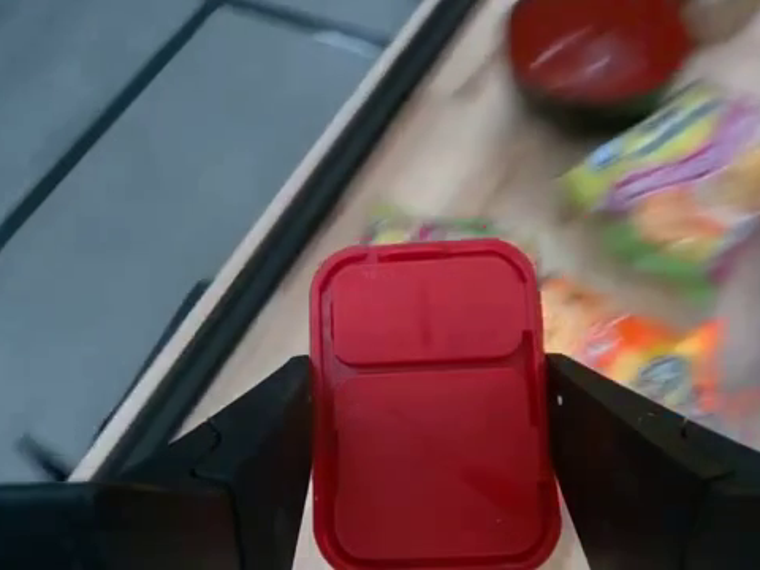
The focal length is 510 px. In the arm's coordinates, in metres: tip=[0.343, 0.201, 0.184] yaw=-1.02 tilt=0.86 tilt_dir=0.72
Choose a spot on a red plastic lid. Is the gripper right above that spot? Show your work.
Red plastic lid: at (433, 404)
Going straight down, the gripper lands at: (435, 379)
Error right in the image: about 0.001 m
Error up in the image: about -0.009 m
Image right, in the arm's axes = (cos(yaw), sin(yaw)) = (cos(-1.02), sin(-1.02)) = (0.523, -0.852)
Image up, in the arm's axes = (-sin(yaw), cos(yaw)) = (0.852, 0.523)
Move = error right * image right + error up * image up = 0.001 * (0.523, -0.852) + (-0.009) * (0.852, 0.523) = (-0.007, -0.006) m
New position = tip + move = (0.343, 0.201) + (-0.007, -0.006) = (0.336, 0.195) m
Distance to move = sqrt((-0.007)^2 + (-0.006)^2) = 0.009 m
Lined up (within 0.02 m)? 0.009 < 0.02, so yes
